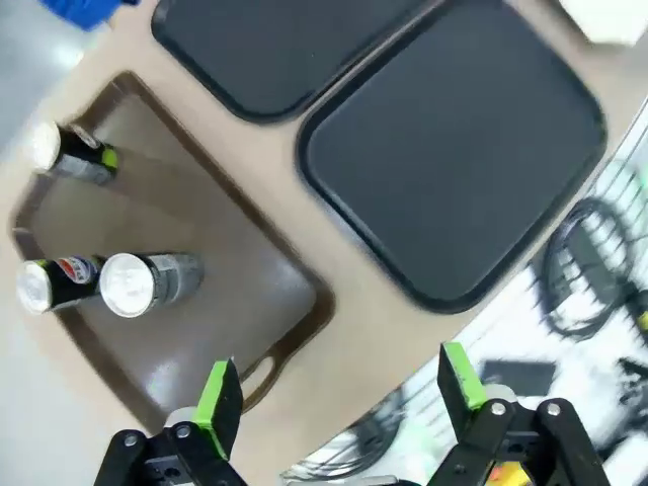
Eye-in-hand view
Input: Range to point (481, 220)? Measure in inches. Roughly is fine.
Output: 14 in.
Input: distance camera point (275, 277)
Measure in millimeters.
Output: 381 mm.
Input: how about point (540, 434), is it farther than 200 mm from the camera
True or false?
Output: False.
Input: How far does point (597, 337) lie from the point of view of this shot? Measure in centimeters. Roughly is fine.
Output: 52 cm.
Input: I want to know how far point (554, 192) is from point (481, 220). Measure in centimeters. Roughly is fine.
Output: 10 cm.
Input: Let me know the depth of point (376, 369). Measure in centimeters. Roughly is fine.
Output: 38 cm.
